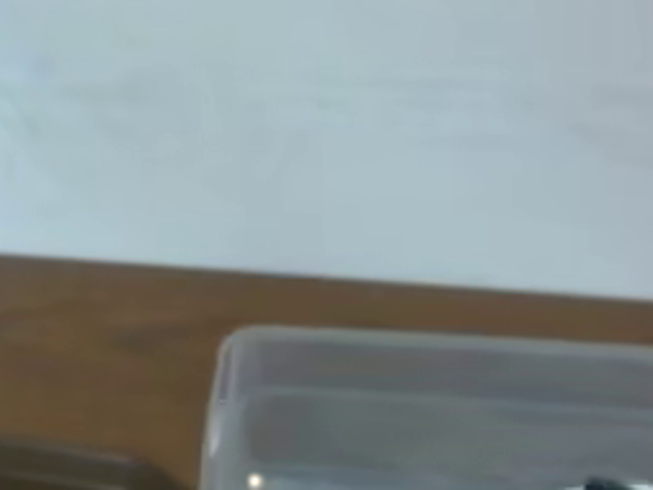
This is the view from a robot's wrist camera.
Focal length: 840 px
depth of the spot at [403, 251]
(Unit: cm)
=> 63.7cm.
Find which of the spot at [176, 388] and the spot at [354, 264] lies farther from the camera.
=> The spot at [354, 264].
For this image, determine the depth of the spot at [406, 393]. (Unit: cm)
=> 40.4cm.
Quick one: depth of the spot at [14, 55] in cm?
=> 56.8cm.
What's the distance to the spot at [40, 119] from the camera position in cm?
=> 59.0cm.
Tell me the distance between the camera and the spot at [96, 32]. (Unit: cm)
=> 56.1cm.
